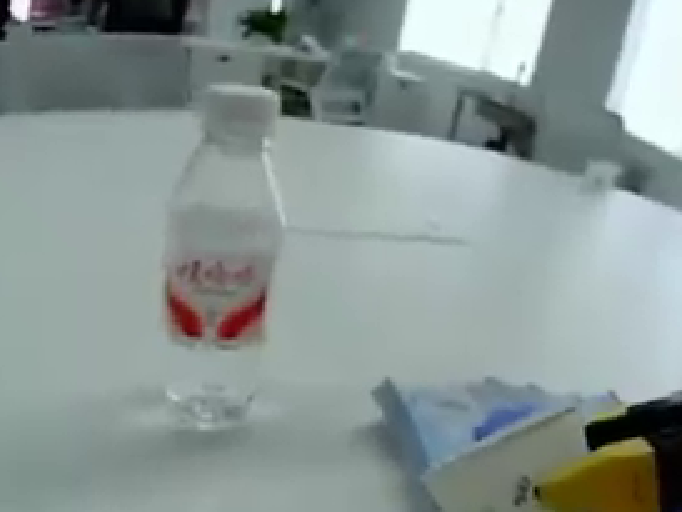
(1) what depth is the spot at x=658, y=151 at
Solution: 7.9 feet
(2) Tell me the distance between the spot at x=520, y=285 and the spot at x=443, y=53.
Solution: 12.6 feet
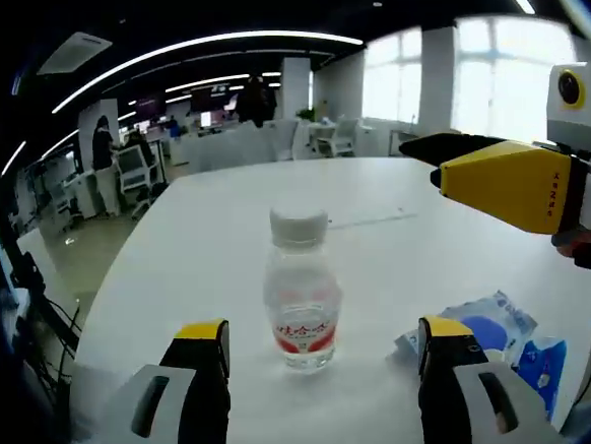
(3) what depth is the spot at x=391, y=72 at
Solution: 9.3 feet
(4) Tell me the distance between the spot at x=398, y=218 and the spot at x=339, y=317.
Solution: 1.0 feet
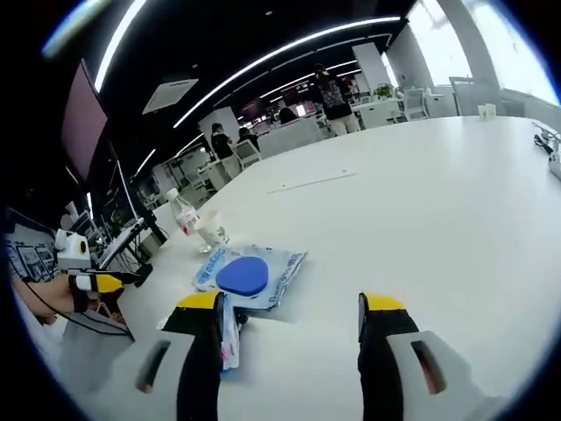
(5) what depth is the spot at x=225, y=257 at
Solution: 1.2 feet
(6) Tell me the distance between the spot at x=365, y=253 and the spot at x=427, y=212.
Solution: 0.4 feet
